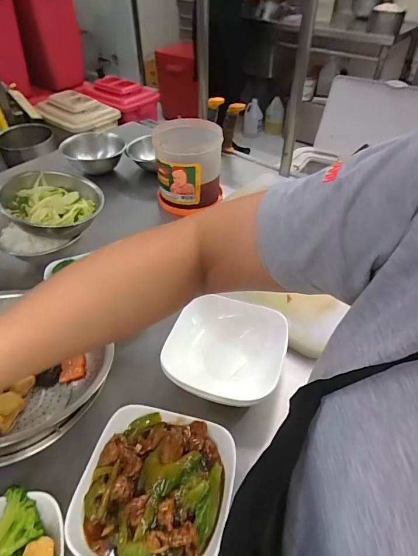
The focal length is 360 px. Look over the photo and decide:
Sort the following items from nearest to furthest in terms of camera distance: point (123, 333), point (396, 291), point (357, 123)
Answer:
point (396, 291) → point (123, 333) → point (357, 123)

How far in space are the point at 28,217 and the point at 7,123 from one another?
1477 millimetres

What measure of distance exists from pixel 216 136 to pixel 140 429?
1.841ft

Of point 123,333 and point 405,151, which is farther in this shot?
point 123,333

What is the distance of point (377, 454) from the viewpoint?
183mm

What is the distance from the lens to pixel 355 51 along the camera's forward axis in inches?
85.04

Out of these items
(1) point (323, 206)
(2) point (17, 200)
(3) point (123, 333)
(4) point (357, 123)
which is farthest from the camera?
(4) point (357, 123)

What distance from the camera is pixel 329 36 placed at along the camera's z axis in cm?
211.5

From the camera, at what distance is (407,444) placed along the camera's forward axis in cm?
17.2

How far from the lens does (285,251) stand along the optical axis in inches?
9.64

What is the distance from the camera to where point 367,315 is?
0.22 meters

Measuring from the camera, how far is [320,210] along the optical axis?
0.762 ft

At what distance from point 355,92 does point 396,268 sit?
1061mm

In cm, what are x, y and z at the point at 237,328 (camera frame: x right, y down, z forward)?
(3.8, 6.7, 48.3)

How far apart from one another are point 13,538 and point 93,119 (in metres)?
1.90

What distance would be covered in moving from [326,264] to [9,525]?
359 mm

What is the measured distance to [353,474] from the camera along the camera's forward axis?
192mm

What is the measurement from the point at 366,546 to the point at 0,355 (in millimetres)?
225

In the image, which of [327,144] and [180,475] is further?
[327,144]

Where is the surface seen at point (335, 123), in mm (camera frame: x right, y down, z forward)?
(395, -480, 1132)

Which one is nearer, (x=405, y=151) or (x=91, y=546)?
(x=405, y=151)

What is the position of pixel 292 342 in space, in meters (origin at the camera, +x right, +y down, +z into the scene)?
(0.118, 0.092, 0.518)

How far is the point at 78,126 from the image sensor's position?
5.971 feet
